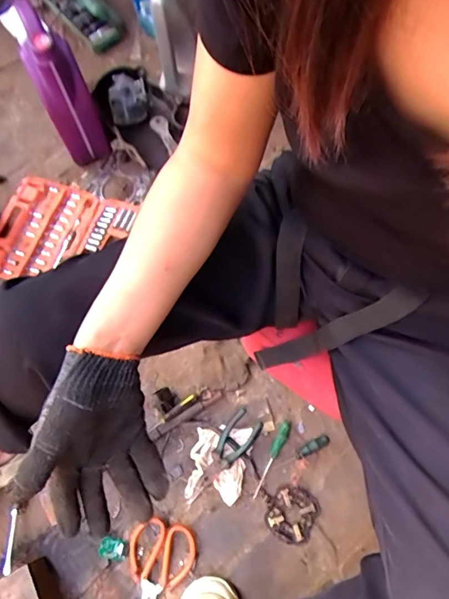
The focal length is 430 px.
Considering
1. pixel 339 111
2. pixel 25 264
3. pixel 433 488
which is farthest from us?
pixel 25 264

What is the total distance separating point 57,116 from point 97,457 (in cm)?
83.6

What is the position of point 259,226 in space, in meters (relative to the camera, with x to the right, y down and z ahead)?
(0.042, -0.088, 0.520)

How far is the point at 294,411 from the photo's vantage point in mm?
816

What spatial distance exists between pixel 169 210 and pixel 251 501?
1.897ft

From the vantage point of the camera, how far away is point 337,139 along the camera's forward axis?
0.240m

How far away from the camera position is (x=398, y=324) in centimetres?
47.7

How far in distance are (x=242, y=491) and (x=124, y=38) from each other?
1.150 meters

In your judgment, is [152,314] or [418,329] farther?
[418,329]

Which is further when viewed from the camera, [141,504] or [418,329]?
[418,329]

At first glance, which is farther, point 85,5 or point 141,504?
point 85,5

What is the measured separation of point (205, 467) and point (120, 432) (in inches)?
17.29

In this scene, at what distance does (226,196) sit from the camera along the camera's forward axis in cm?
40.1

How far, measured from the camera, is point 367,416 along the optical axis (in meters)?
0.505

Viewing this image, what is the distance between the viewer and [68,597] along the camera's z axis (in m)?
0.703

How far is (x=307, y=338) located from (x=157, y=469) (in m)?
0.303

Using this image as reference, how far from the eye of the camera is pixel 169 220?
0.376m

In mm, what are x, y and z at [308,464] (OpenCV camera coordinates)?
(152, 296, 773)

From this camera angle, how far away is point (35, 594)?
0.658 meters

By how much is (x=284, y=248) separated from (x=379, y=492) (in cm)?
29.3

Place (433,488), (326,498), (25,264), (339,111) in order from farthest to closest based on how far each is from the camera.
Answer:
(25,264)
(326,498)
(433,488)
(339,111)

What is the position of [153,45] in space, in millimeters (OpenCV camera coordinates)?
(-192, -684, 1152)

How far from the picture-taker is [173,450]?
2.569 feet
